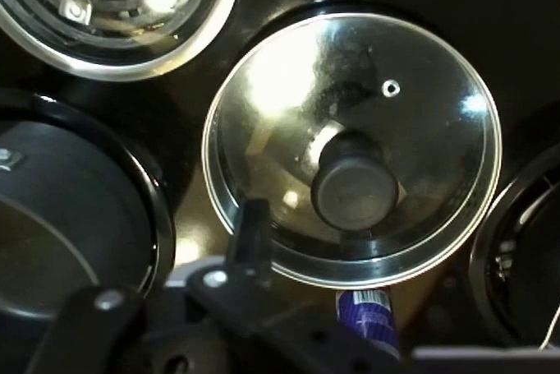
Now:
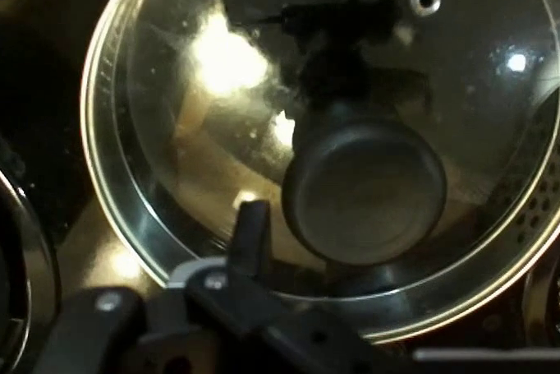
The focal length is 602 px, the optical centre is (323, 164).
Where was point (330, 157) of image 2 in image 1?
[334, 175]
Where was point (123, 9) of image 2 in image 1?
[228, 91]
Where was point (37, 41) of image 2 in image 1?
[174, 102]
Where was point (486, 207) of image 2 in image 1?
[442, 206]
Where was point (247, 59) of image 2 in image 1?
[293, 117]
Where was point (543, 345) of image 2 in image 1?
[484, 299]
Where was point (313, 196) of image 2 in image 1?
[326, 194]
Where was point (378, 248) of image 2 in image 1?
[361, 223]
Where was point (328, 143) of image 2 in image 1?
[333, 166]
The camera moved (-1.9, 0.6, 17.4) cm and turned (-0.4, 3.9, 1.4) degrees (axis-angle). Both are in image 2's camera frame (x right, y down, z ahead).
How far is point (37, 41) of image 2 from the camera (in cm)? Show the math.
Match in image 1: (174, 102)
Lens distortion: small
With the camera's turn undone = (174, 102) rotated by (0.4, -3.9, -1.4) degrees = (128, 101)
Disparity in x = 128 - 37 = 91 px
Pixels from centre = 128 - 323 = -195 px
Depth = (focal length * move right - pixels from centre * move ahead) / disparity = (602 * (-1.9) - (-195) * 17.4) / 91 = (-1143.8 - (-3393)) / 91 = 2249.2 / 91 = 24.7 cm
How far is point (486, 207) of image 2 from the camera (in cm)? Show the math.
Match in image 1: (442, 206)
Lens distortion: small
With the camera's turn undone = (442, 206) rotated by (0.4, -3.9, -1.4) degrees = (401, 199)
Disparity in x = 401 - 486 = -85 px
Pixels from centre = 401 - 323 = 78 px
Depth = (focal length * move right - pixels from centre * move ahead) / disparity = (602 * (-1.9) - 78 * 17.4) / (-85) = (-1143.8 - 1357.2) / (-85) = -2501 / (-85) = 29.4 cm
